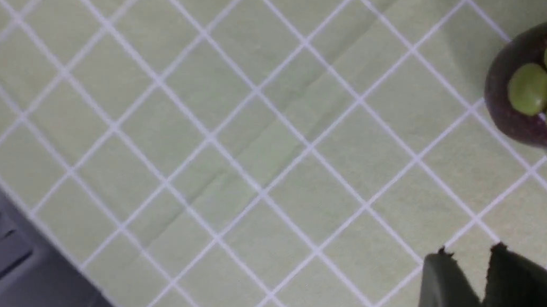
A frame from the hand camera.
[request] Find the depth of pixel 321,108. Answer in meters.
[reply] Pixel 321,108 sits about 0.293 m away.
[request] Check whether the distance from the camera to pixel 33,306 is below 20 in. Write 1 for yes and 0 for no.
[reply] 1
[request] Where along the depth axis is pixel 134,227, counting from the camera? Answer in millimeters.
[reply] Its depth is about 311 mm.
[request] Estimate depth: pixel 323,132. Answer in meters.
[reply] It's roughly 0.292 m from the lens.
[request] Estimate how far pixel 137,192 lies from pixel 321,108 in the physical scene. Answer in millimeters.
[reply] Somewhere around 129 mm.
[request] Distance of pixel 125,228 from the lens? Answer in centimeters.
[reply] Estimated at 31.2 cm.
